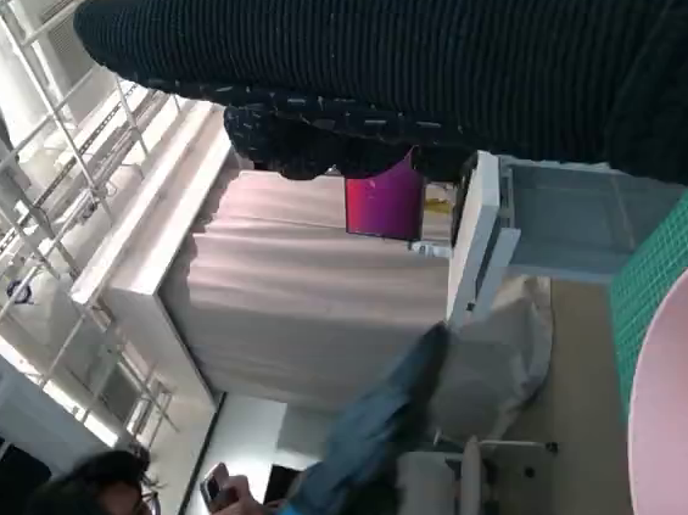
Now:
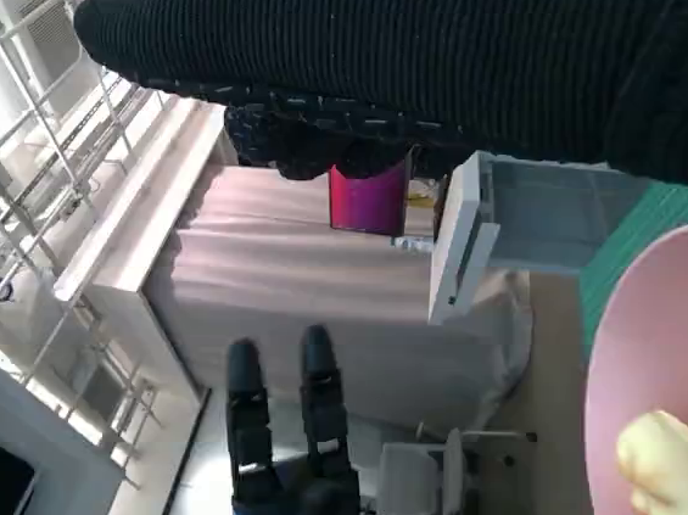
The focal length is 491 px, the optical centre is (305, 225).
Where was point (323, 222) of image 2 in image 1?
[339, 226]
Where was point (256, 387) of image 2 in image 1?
moved
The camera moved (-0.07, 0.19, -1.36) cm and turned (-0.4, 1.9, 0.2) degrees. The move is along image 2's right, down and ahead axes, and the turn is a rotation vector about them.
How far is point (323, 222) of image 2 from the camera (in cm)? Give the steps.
Same point in image 1: (339, 226)
Lens distortion: small
Corrected for the turn = (339, 226) rotated by (0.4, -1.9, -0.2) degrees = (323, 222)
Parallax in x = 323 - 323 = 0 px, too small to triangulate
Depth ≈ 216.7 cm
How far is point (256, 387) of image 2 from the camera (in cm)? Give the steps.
Same point in image 1: it moved, so can't triangulate
Depth ≈ 30.6 cm
